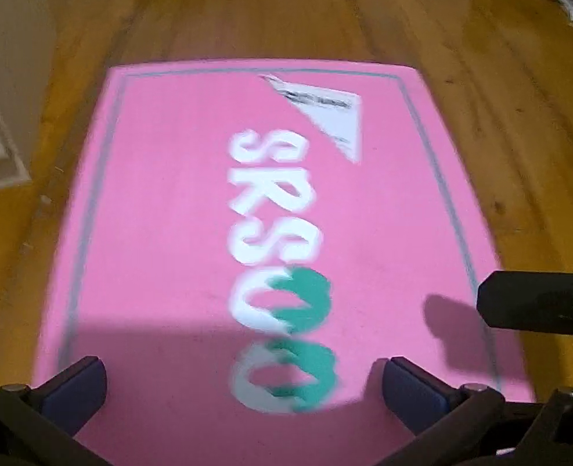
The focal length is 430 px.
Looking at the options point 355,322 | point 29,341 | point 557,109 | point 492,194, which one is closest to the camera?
point 355,322

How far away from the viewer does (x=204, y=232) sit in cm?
17.9

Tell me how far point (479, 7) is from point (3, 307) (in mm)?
916

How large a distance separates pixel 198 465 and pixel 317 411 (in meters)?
0.04

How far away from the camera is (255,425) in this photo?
0.14 m

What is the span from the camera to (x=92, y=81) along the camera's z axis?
44.9 centimetres

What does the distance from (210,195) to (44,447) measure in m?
0.14

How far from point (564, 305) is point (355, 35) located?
53.6 cm

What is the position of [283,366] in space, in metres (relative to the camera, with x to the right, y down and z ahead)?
(-0.001, 0.046, 0.148)

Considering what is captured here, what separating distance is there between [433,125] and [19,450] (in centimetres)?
24.4

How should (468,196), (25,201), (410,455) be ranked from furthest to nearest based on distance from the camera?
(25,201)
(468,196)
(410,455)

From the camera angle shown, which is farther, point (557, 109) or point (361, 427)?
point (557, 109)

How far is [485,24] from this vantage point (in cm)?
67.4

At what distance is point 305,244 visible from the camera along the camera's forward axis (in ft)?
0.59

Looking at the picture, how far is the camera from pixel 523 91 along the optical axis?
0.53 meters

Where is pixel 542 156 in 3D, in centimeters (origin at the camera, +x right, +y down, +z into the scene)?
(29.7, -9.2, 43.8)

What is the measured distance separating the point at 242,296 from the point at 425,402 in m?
0.08

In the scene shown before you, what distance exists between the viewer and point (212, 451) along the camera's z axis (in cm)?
12.8

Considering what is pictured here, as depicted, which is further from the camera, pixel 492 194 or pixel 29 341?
pixel 492 194

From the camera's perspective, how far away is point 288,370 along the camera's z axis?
0.484ft

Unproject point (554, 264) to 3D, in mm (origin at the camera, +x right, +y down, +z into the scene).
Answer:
(241, 24, 339)

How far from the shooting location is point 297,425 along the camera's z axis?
137mm

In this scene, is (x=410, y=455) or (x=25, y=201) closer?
(x=410, y=455)
